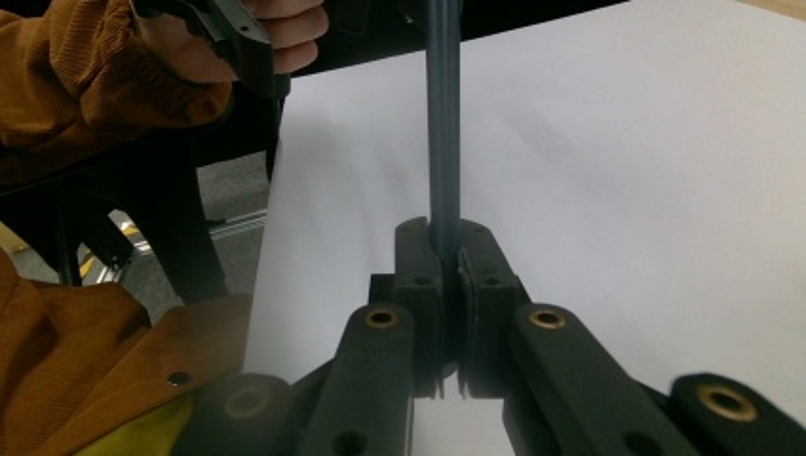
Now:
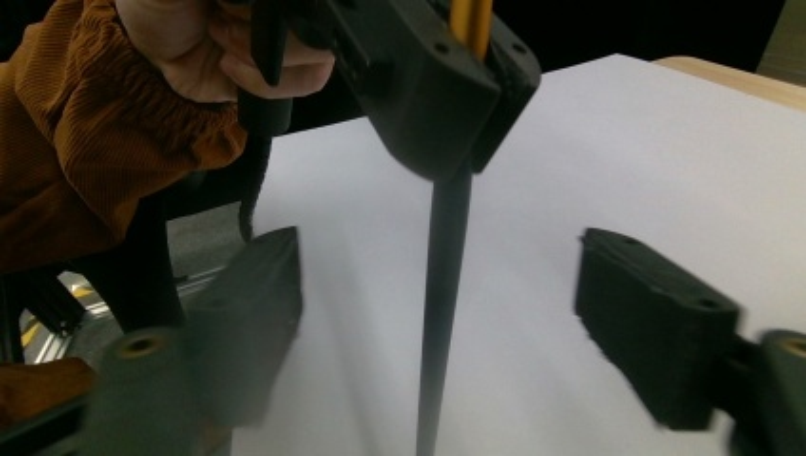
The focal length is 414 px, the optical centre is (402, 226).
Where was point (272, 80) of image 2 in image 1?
moved
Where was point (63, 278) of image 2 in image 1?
[113, 216]
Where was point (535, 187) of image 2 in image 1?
[568, 131]
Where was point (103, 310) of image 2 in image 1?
[148, 248]
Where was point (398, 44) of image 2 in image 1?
moved
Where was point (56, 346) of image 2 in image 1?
[109, 278]
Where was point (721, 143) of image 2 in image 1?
[792, 86]
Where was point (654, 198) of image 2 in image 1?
[701, 145]
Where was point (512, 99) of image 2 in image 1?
moved
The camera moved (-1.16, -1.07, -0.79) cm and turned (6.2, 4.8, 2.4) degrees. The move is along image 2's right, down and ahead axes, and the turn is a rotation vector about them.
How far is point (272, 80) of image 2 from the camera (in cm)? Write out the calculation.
Match in image 1: it moved, so can't triangulate
Estimated depth ≈ 13.2 cm
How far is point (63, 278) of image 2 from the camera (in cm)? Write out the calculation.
Match in image 1: (113, 216)
Lens distortion: small
Without the rotation = (113, 216) rotated by (-6.2, -4.8, -2.4) degrees = (57, 275)
Disparity in x = 57 − 63 = -6 px, too small to triangulate
Estimated depth ≈ 138.3 cm
